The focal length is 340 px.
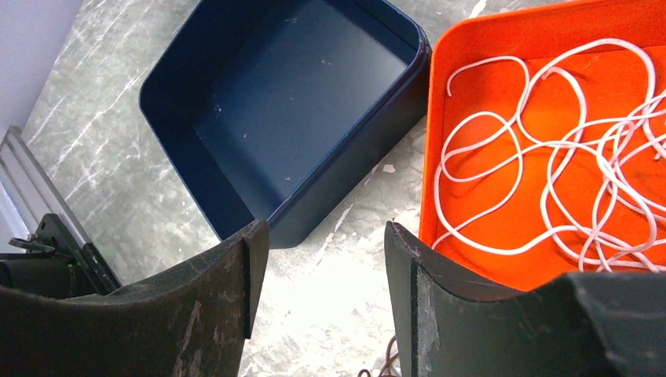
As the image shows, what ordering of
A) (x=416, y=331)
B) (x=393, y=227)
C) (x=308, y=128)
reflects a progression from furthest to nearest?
(x=308, y=128) → (x=393, y=227) → (x=416, y=331)

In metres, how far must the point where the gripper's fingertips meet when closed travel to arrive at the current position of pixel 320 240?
0.115

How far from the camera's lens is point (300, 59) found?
0.954 feet

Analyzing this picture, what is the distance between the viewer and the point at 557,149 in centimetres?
19.2

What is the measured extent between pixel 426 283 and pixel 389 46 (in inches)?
8.62

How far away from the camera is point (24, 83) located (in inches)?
19.24

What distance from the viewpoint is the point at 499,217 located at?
208 millimetres

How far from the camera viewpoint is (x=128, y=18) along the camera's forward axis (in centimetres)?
41.5

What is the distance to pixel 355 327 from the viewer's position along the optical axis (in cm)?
24.1

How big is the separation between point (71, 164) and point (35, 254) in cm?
11.7

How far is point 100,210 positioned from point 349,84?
32.7 centimetres

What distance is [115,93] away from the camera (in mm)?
405

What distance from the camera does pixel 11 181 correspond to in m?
0.484

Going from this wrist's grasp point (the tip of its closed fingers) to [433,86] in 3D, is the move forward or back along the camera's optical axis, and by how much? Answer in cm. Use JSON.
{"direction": "forward", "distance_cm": 3.3}

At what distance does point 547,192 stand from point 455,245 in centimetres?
6.1

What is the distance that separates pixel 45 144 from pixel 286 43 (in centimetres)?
39.9

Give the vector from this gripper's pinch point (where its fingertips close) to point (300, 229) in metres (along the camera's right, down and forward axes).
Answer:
(-0.022, 0.012, 0.098)

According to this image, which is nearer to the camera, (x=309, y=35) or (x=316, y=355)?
(x=316, y=355)

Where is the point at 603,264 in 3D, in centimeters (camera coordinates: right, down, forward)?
(13.8, 4.0, 17.6)

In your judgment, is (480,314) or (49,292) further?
(49,292)

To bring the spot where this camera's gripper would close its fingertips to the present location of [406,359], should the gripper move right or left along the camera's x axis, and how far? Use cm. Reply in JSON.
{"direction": "right", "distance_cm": 2.6}

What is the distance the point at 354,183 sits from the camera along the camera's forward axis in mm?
248

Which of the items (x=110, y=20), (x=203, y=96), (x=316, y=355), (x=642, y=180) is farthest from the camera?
(x=110, y=20)

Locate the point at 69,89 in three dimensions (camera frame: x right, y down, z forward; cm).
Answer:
(-36.4, -13.1, 45.4)

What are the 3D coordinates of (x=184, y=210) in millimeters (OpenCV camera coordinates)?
(-151, 23, 330)

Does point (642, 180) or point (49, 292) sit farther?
point (49, 292)

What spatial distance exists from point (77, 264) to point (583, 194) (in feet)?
1.547
